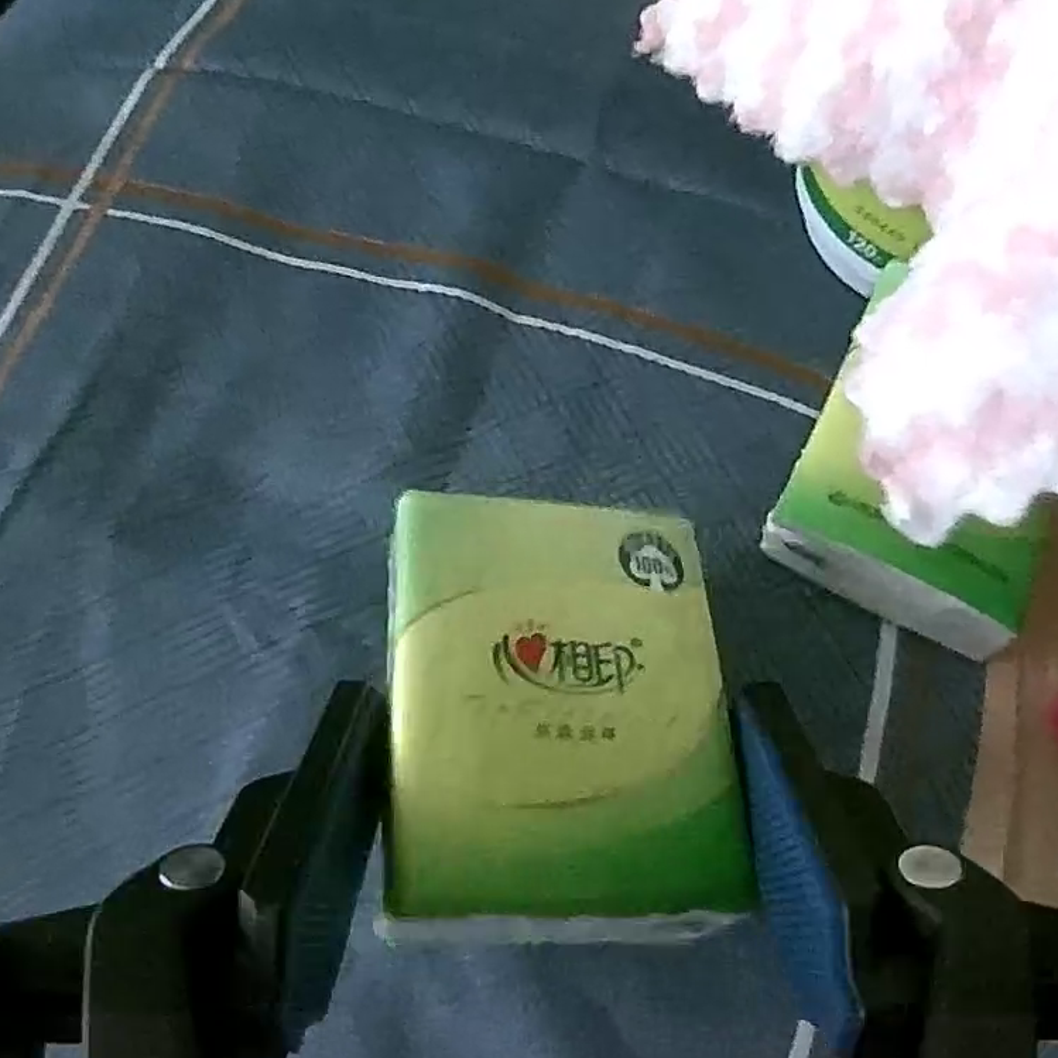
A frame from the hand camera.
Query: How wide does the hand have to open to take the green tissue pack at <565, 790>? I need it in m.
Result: For the green tissue pack at <565, 790>, the width is 0.042 m.
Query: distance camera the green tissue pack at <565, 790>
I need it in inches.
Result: The z-distance from the camera to the green tissue pack at <565, 790> is 4.0 in.
